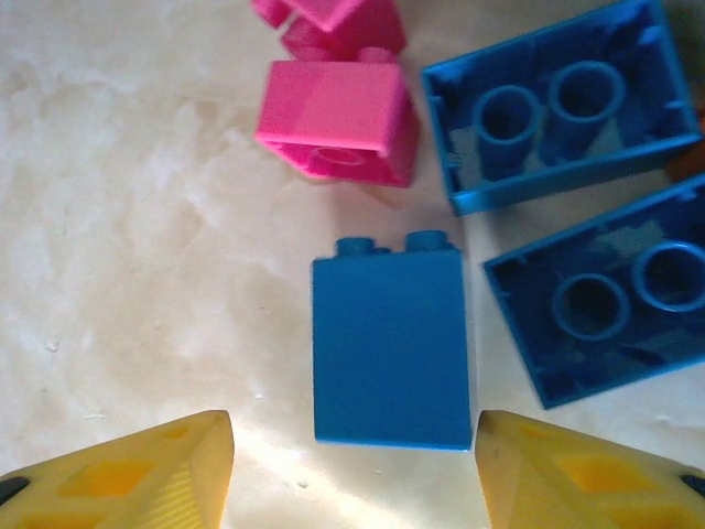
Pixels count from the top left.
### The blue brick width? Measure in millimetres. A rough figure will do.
32 millimeters

